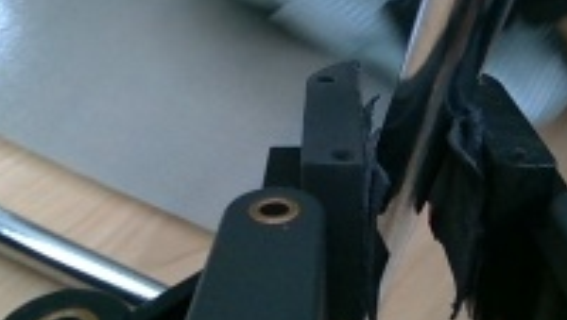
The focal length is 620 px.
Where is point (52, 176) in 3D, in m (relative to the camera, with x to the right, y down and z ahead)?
(-0.065, 0.004, 0.183)

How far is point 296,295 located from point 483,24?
0.042m

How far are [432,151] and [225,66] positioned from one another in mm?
139

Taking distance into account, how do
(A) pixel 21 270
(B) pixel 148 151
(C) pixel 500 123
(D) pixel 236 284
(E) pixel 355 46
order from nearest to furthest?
(D) pixel 236 284, (C) pixel 500 123, (A) pixel 21 270, (B) pixel 148 151, (E) pixel 355 46

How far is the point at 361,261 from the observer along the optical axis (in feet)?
0.269

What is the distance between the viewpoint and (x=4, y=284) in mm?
162

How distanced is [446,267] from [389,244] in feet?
0.273

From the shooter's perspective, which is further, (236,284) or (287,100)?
(287,100)

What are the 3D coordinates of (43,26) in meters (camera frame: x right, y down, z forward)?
(-0.084, -0.047, 0.221)

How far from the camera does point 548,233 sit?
7.3 cm

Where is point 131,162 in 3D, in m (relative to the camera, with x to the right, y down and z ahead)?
(-0.045, 0.000, 0.189)

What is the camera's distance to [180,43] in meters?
0.223

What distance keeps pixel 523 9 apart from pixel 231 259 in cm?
15.1

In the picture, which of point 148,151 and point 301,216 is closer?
point 301,216

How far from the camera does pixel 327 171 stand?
0.079 m

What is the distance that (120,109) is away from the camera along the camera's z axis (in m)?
0.201

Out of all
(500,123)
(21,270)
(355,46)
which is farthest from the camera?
(355,46)

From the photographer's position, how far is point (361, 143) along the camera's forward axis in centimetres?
8.3

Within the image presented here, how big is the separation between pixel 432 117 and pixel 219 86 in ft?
0.443

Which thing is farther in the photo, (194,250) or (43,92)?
(43,92)

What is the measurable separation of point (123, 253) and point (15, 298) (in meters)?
0.027

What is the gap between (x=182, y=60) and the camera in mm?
218

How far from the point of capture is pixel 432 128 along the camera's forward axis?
87 mm
